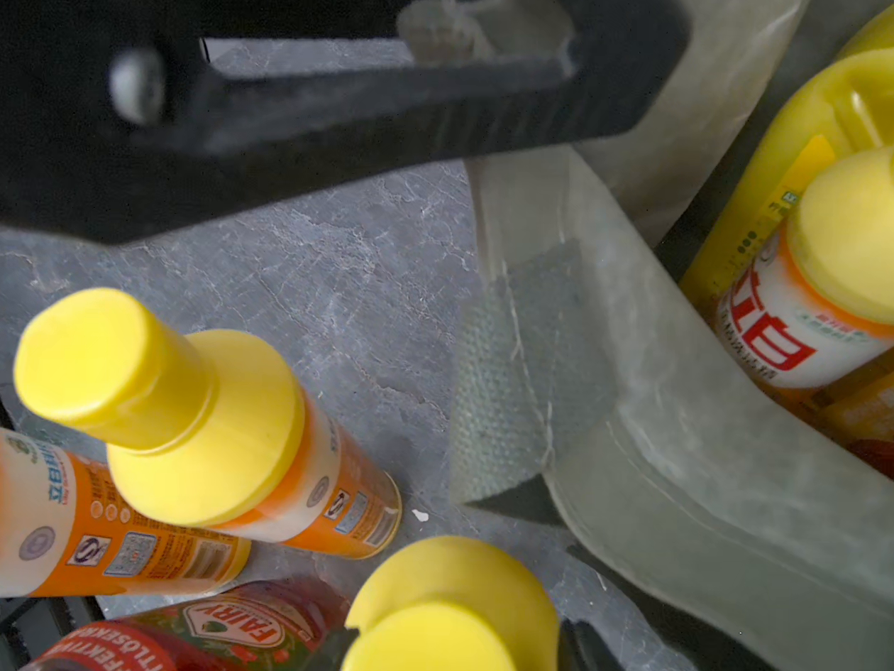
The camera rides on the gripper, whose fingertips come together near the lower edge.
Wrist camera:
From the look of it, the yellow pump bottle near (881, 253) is 131 mm from the camera.
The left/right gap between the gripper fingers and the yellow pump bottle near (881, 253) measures 116 mm right.
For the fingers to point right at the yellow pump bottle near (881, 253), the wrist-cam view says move up.
